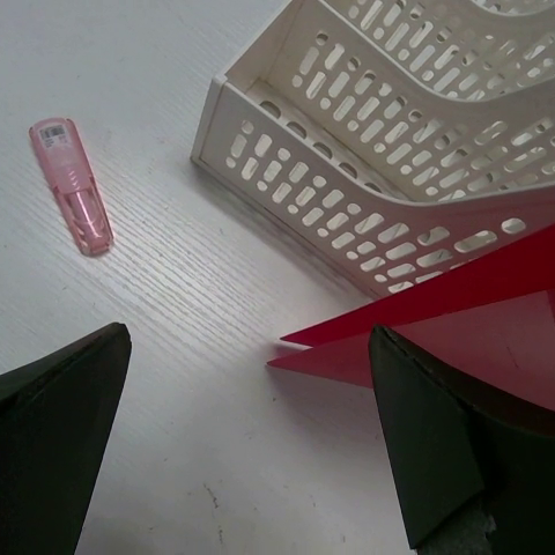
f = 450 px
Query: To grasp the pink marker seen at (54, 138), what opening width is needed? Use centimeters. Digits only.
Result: 2.5
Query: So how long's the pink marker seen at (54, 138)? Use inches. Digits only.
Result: 3.4
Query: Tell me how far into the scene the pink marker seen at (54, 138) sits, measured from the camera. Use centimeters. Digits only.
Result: 26.7
